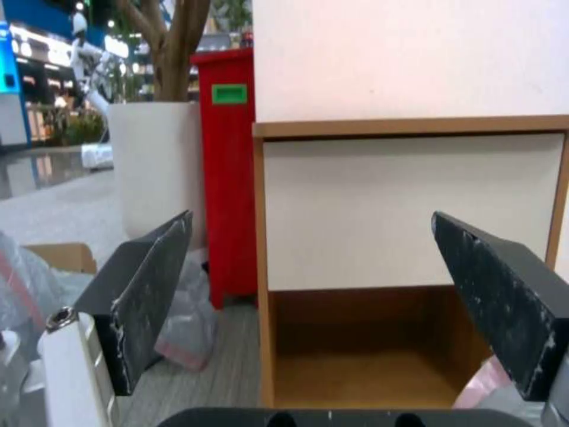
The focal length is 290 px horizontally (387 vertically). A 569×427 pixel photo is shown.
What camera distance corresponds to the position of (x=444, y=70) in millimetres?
648

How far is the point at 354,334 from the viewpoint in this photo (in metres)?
0.683

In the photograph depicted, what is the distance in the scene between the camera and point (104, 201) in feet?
7.129

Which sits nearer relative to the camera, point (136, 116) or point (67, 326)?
point (67, 326)

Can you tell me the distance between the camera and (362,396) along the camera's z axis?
0.527 m

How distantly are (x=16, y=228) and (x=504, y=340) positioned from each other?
7.443 feet

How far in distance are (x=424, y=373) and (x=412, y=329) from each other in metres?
0.131

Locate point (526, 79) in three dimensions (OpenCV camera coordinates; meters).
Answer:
(0.548, -0.229, 0.653)

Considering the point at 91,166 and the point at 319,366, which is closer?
the point at 319,366

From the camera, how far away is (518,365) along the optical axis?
0.259 ft

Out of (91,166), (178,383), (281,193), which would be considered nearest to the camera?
(281,193)

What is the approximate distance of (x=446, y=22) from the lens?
629mm

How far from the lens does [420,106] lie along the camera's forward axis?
66.2 cm

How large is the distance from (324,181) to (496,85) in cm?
56.5

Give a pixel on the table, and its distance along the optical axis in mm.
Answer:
[409,207], 354 mm

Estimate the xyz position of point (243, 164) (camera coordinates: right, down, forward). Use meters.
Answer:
(-0.119, -0.105, 0.831)

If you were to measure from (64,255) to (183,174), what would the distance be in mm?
354

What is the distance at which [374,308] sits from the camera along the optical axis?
2.398 ft
